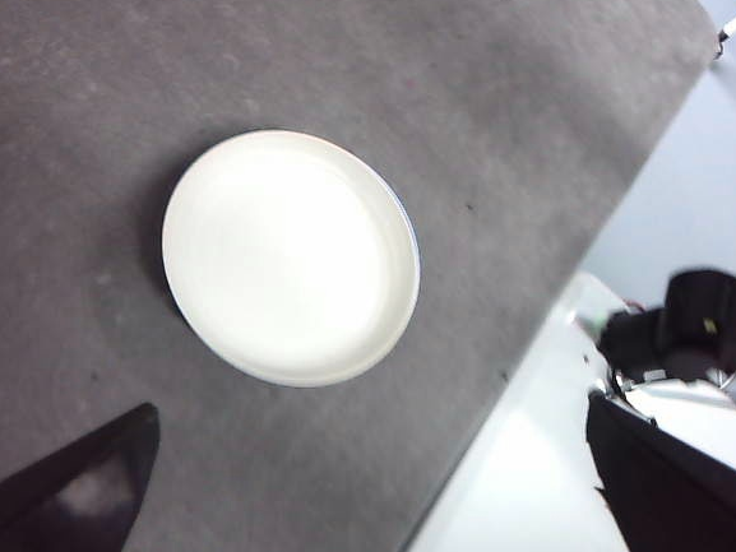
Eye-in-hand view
- What's the camera's distance to the white plate at (288,256)?
- 46.7 centimetres
- Is it the spot at (657,423) or the spot at (361,529) that's closer to the camera?
- The spot at (361,529)
- how far away is the spot at (165,335) from the white plate at (288,256)
- 11.1 centimetres
- Find the depth of the spot at (550,189).
- 59.9 centimetres
